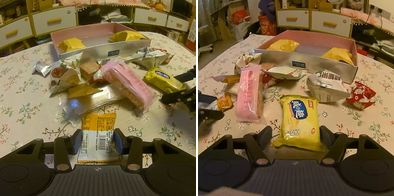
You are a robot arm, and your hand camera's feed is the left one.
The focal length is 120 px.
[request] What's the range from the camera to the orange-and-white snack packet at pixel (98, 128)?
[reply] 15.3 cm
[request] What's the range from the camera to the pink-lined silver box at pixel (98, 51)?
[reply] 25.5 cm
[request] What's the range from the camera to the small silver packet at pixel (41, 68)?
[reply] 25.4 cm
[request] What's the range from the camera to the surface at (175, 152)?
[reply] 6.8 cm
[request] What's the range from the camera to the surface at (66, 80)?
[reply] 19.6 cm
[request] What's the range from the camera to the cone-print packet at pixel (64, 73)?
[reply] 18.2 cm
